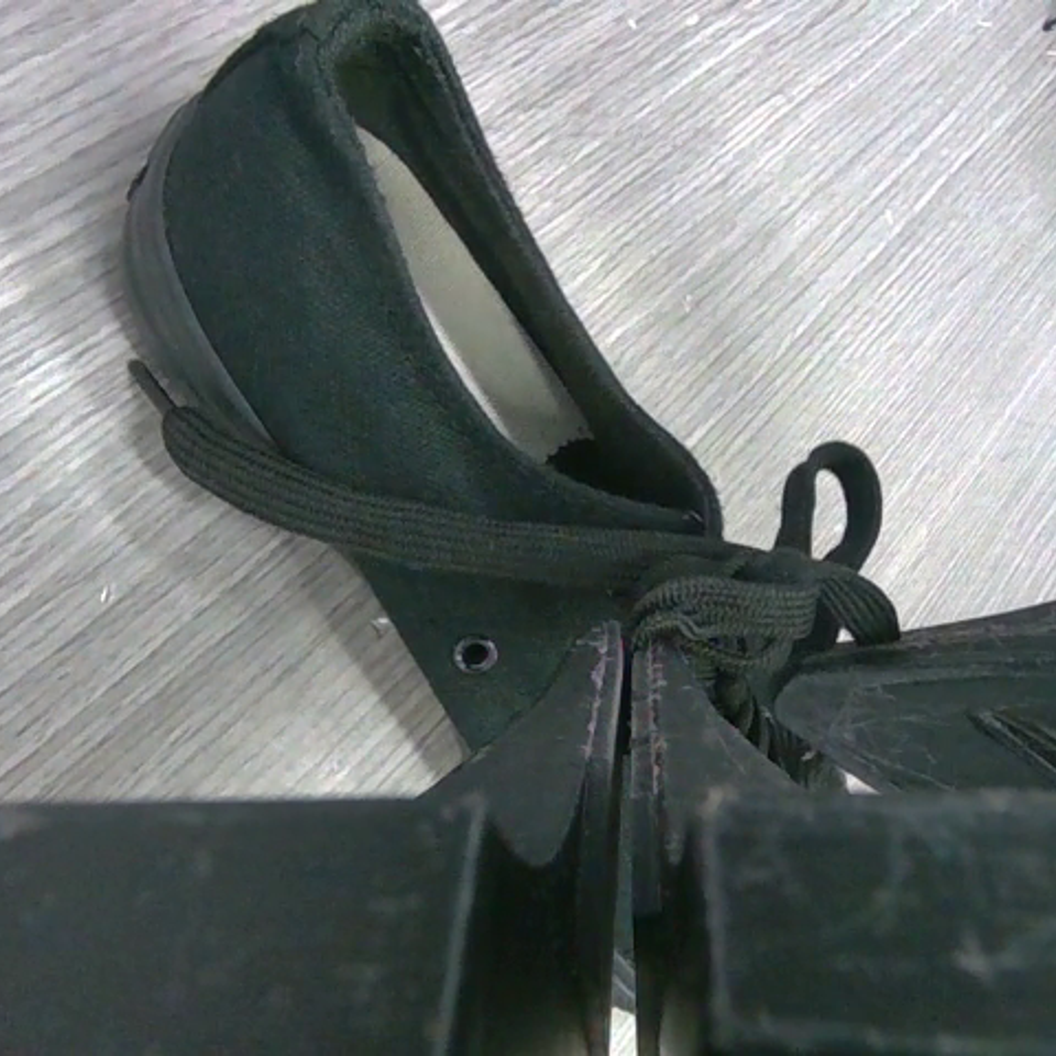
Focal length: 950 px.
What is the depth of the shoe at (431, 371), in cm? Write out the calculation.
Physical size ≈ 15.2 cm
Opposite edges: (176, 113), (811, 754)
Size in the image = sqrt((811 - 176)^2 + (754 - 113)^2) = 902 px
Distance = focal length * physical size / size in the image = 950 * 15.2 / 902 = 16.0 cm
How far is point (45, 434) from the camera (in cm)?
16.7
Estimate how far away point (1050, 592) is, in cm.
37.2
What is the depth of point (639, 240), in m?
0.25
